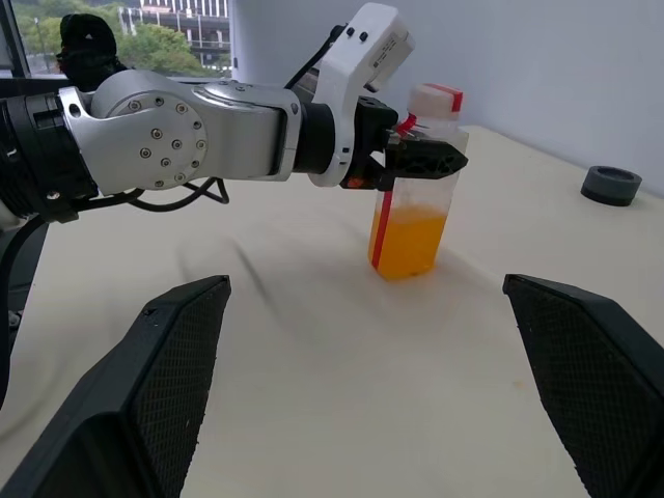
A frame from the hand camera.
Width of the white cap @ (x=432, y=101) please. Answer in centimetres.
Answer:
2.2
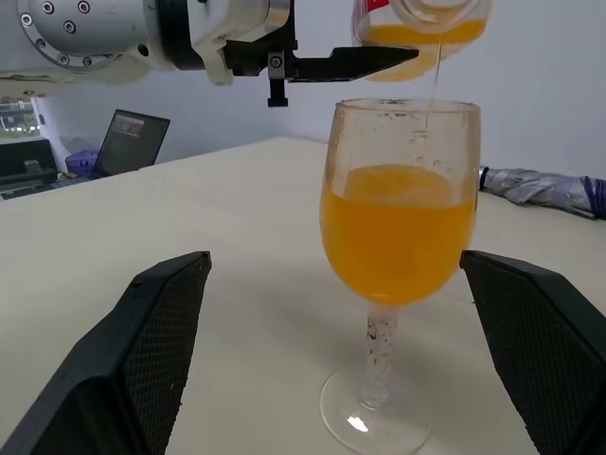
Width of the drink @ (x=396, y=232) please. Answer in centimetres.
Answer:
6.7
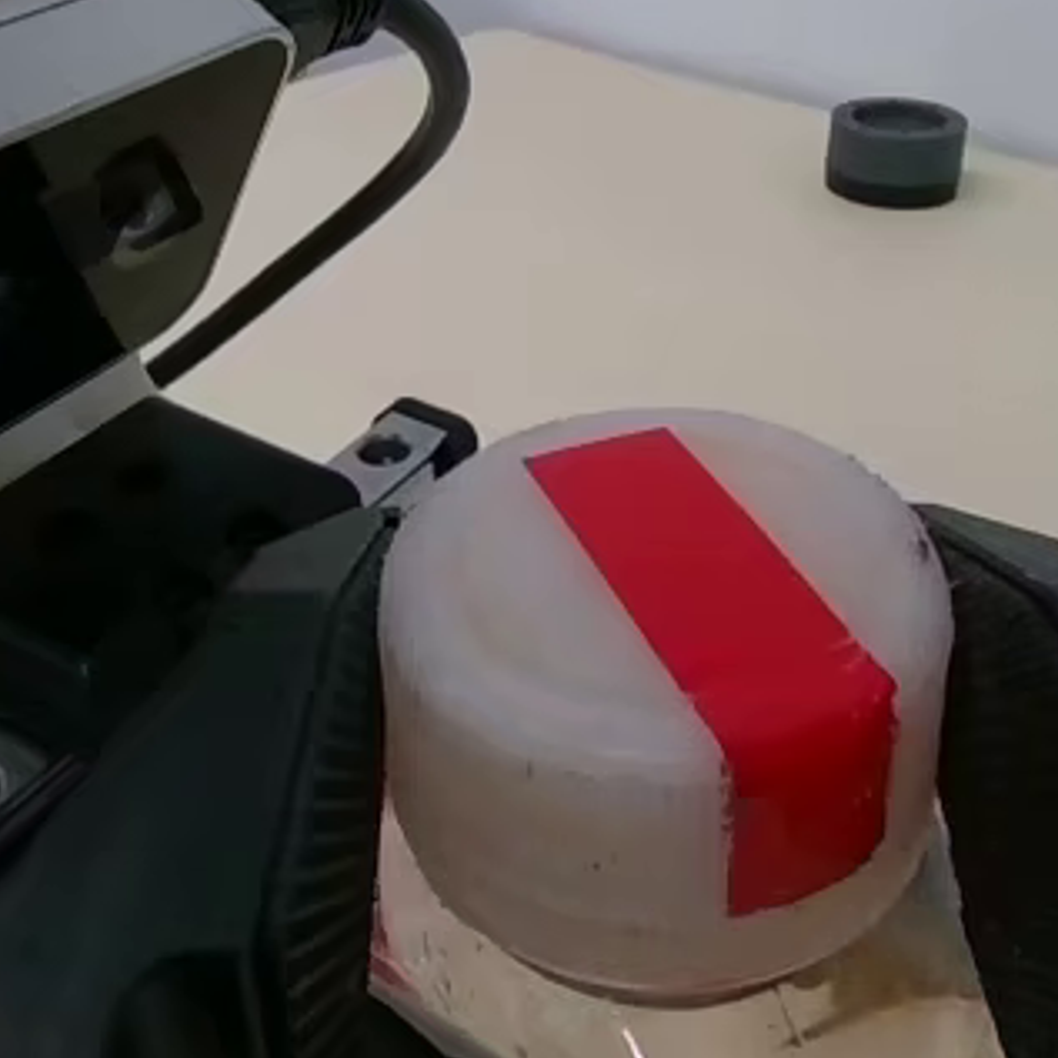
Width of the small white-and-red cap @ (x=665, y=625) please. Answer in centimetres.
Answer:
3.5
